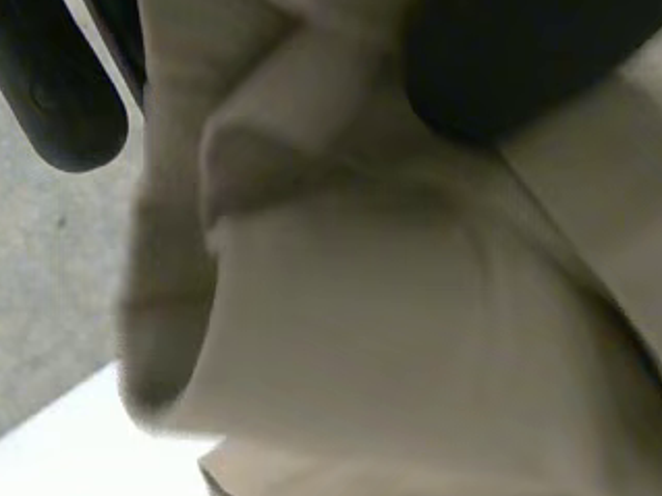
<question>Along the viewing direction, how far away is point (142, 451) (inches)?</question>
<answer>About 16.1 in from the camera.</answer>
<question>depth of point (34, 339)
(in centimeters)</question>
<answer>It's about 55.0 cm away.</answer>
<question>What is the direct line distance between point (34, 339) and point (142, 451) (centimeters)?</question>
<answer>Roughly 18.2 cm.</answer>
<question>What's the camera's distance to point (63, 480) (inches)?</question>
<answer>I'd estimate 16.9 in.</answer>
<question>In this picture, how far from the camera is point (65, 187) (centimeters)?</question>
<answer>Roughly 53.9 cm.</answer>
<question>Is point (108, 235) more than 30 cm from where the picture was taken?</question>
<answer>Yep.</answer>
